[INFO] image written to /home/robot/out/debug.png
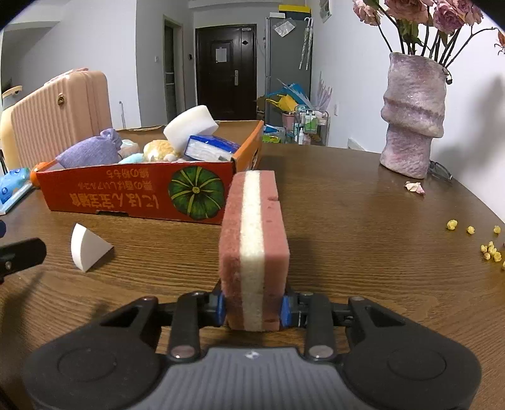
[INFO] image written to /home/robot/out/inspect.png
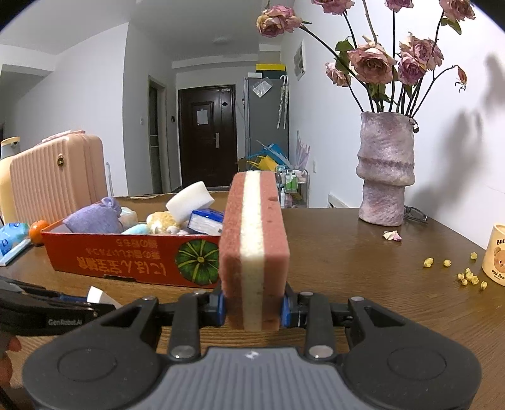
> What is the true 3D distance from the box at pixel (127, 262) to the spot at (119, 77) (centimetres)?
292.0 cm
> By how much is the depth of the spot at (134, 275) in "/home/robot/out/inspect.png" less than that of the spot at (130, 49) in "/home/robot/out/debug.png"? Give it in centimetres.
152.2 cm
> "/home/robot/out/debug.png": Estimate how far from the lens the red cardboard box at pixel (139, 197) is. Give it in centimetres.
23.6 cm
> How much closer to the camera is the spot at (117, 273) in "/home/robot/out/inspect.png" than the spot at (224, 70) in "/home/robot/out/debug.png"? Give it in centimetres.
349.2 cm
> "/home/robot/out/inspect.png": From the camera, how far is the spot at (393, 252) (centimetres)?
33.9 cm
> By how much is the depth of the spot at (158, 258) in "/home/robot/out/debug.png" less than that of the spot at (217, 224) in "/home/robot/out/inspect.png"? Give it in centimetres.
7.2 cm
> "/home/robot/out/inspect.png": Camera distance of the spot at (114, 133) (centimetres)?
227.2 cm
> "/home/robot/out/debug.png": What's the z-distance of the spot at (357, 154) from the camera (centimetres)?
46.5 cm
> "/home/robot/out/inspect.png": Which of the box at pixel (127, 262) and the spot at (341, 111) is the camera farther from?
the spot at (341, 111)
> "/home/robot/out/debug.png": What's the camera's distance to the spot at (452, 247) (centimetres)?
20.7 cm
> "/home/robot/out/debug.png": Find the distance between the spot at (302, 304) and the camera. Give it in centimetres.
9.8 cm
